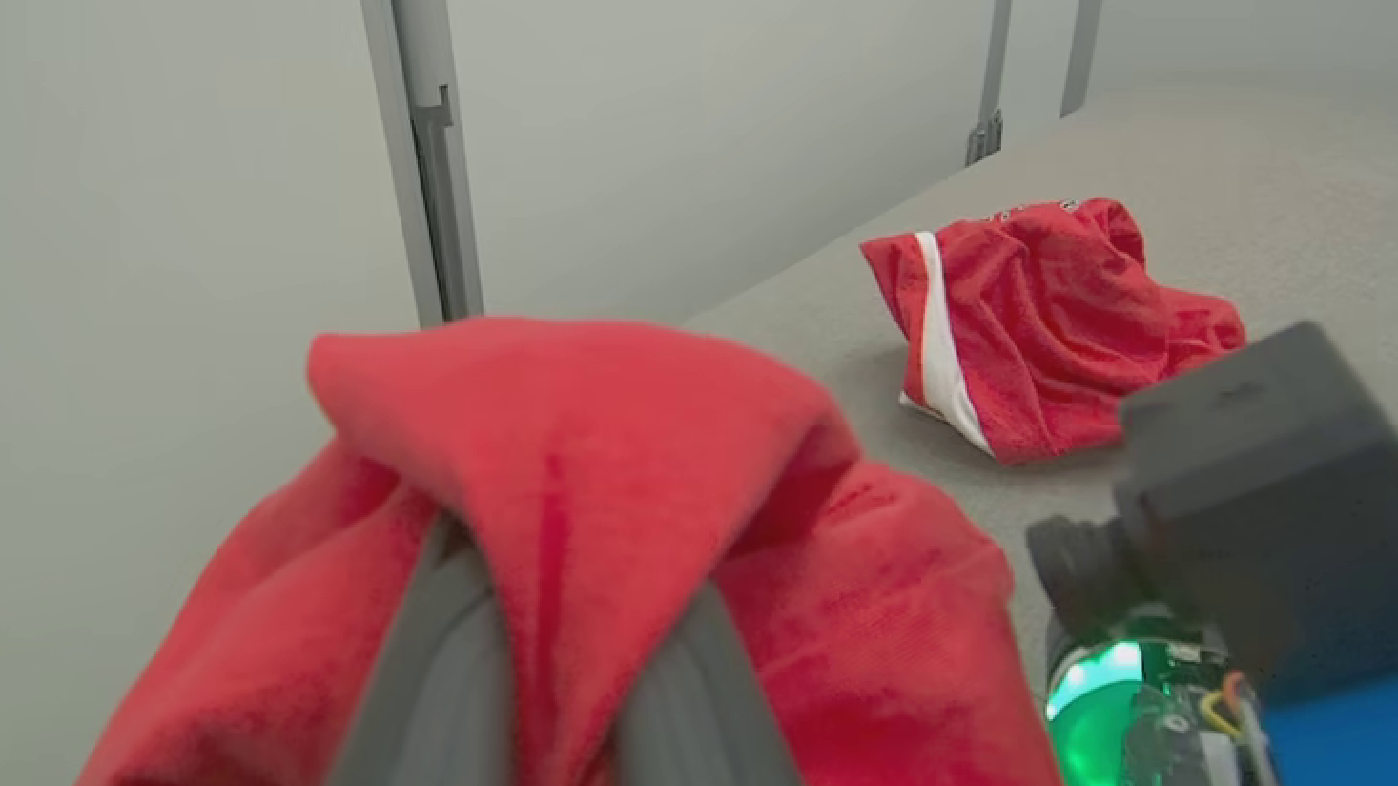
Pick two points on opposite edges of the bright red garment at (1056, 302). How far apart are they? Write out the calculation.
Physical span ≈ 12.3 cm
Edges: (1032, 207), (1093, 445)
Span in the image = √((1093 - 1032)² + (445 - 207)²) = 246 px
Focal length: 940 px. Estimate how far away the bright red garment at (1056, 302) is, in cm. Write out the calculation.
Depth = focal length × physical span / span in the image = 940 × 12.3 / 246 = 47.0 cm
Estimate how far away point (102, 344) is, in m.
0.63
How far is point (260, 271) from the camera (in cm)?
70.0
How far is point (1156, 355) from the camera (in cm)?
46.6
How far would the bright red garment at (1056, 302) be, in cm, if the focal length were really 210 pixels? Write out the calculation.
Depth = focal length × physical span / span in the image = 210 × 12.3 / 246 = 10.5 cm
